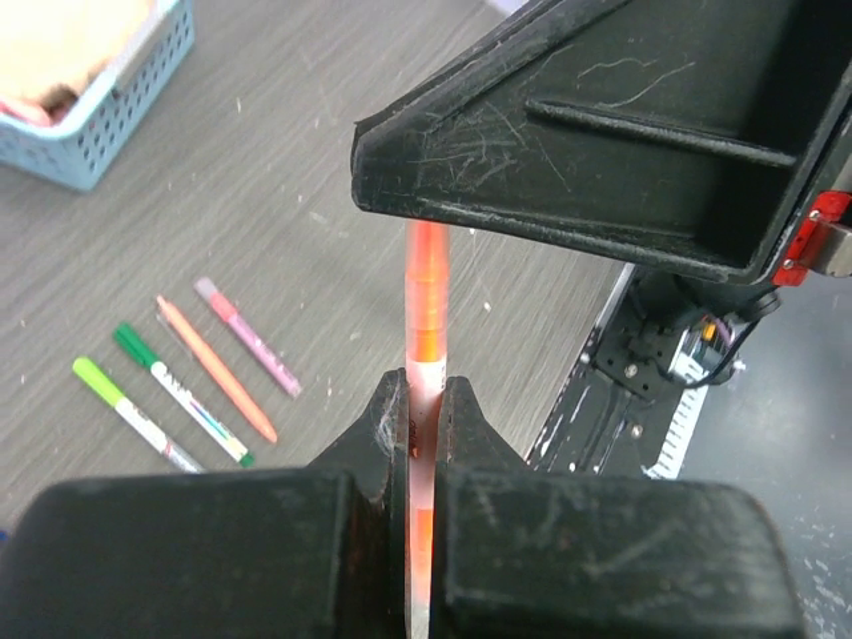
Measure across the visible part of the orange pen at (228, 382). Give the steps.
Actual size: about 14.3 cm
Edge pixels: (157, 297), (276, 441)
Apparent size = sqrt((276 - 157)^2 + (441 - 297)^2) = 187 px
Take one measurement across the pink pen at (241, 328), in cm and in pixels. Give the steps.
Actual size: about 11.9 cm
Edge pixels: (198, 280), (299, 392)
Apparent size = sqrt((299 - 198)^2 + (392 - 280)^2) = 151 px
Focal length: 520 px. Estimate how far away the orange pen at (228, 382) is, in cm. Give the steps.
Distance from the camera = focal length * actual size / apparent size = 520 * 14.3 / 187 = 39.8 cm
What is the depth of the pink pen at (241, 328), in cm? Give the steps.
Distance from the camera = focal length * actual size / apparent size = 520 * 11.9 / 151 = 41.0 cm
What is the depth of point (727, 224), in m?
0.093
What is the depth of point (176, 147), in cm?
45.2
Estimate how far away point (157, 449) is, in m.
0.365
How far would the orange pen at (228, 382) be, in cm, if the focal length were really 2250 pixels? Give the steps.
Distance from the camera = focal length * actual size / apparent size = 2250 * 14.3 / 187 = 172.1 cm
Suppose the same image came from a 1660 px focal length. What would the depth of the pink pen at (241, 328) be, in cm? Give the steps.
Distance from the camera = focal length * actual size / apparent size = 1660 * 11.9 / 151 = 130.8 cm
